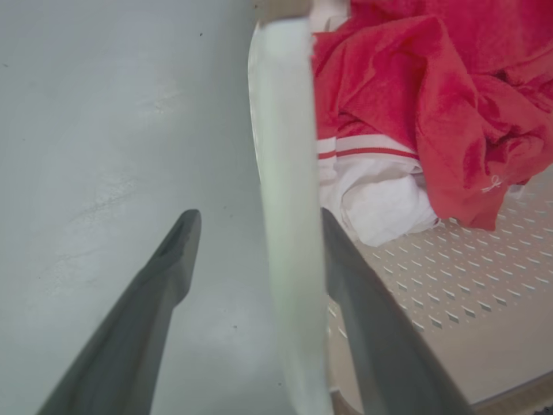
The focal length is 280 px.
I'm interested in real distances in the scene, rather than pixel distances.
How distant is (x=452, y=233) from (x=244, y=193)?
0.191 metres

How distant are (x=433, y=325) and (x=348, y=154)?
0.418ft

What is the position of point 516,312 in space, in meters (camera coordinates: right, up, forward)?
(0.164, -0.072, 0.196)

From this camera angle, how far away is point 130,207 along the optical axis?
22.1 centimetres

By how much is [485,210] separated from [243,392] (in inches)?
12.24

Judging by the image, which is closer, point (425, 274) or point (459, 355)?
point (459, 355)

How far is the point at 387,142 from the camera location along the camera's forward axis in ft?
0.616

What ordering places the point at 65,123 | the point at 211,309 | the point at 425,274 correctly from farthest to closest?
the point at 211,309 → the point at 425,274 → the point at 65,123

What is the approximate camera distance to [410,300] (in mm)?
210

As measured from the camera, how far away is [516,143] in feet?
0.661

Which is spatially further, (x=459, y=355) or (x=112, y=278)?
(x=112, y=278)

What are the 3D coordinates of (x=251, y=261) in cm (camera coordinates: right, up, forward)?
(-2.4, -5.0, 26.2)

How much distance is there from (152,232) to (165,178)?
0.158 feet

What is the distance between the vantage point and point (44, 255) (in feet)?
0.730

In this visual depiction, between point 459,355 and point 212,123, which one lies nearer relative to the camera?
point 459,355

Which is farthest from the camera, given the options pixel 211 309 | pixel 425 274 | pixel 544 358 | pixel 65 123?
pixel 211 309

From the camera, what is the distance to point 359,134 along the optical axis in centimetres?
19.1

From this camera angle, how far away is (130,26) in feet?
0.582

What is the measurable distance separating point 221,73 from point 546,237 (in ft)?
0.983

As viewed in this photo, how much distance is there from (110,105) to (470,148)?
0.245m

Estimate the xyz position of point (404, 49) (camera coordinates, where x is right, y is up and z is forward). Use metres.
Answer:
(0.074, 0.091, 0.162)

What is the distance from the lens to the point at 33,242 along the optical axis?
0.218m

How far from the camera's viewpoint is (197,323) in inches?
10.91
